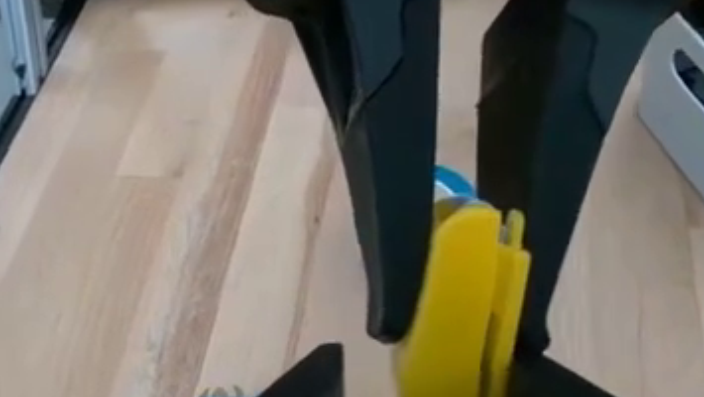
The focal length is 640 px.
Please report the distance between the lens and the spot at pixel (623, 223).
322 mm

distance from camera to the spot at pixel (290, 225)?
359 mm

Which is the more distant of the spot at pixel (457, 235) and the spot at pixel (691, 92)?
the spot at pixel (691, 92)

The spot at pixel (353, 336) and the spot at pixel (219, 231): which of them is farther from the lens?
the spot at pixel (219, 231)

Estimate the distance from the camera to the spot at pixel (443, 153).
369 mm

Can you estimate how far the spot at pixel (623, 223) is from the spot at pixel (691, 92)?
68 mm

